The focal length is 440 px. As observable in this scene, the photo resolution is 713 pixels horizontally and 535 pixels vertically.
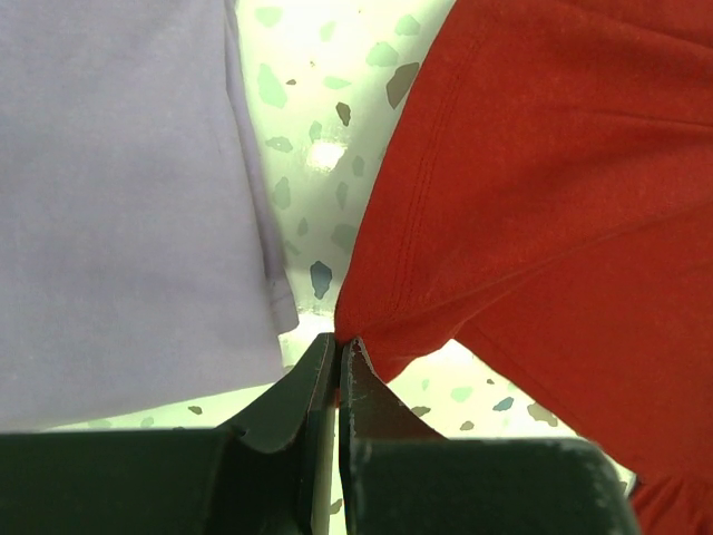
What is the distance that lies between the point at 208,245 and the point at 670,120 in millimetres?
268

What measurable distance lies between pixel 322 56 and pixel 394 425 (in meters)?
0.21

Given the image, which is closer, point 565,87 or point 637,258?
point 565,87

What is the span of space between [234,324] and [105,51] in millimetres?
132

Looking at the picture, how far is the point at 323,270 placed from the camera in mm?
247

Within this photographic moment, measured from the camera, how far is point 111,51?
182mm

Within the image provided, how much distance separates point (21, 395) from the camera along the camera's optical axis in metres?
0.20

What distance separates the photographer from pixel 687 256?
283 mm

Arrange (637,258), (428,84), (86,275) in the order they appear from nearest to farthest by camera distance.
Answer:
(86,275) < (428,84) < (637,258)

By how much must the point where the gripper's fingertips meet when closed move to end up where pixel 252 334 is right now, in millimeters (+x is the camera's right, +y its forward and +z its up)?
(-48, 72, -8)

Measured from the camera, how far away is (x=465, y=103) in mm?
230

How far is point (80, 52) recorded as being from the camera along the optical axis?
179 millimetres

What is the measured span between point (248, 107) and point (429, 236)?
114 millimetres

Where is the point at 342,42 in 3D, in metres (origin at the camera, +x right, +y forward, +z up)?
(-0.011, 0.226, 0.119)

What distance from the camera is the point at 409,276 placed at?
0.686ft

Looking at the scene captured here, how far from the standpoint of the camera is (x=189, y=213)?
0.663 ft

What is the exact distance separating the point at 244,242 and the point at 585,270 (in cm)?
21.0

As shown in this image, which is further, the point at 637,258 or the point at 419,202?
the point at 637,258

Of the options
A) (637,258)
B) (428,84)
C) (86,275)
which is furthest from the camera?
(637,258)

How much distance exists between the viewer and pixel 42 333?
196 mm

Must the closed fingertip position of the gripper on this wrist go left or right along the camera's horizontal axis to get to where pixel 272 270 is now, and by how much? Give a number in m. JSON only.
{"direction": "left", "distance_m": 0.040}

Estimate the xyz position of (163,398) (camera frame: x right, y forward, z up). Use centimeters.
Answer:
(-10.1, 21.7, -6.4)

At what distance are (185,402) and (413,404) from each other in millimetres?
138

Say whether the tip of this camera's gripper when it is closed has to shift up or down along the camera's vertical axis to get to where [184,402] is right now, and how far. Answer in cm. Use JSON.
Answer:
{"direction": "down", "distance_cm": 5.0}

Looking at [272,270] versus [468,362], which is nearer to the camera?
[272,270]

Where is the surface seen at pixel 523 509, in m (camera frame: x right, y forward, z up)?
(0.011, 0.030, -0.017)

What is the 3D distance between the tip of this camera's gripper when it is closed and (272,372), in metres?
0.10
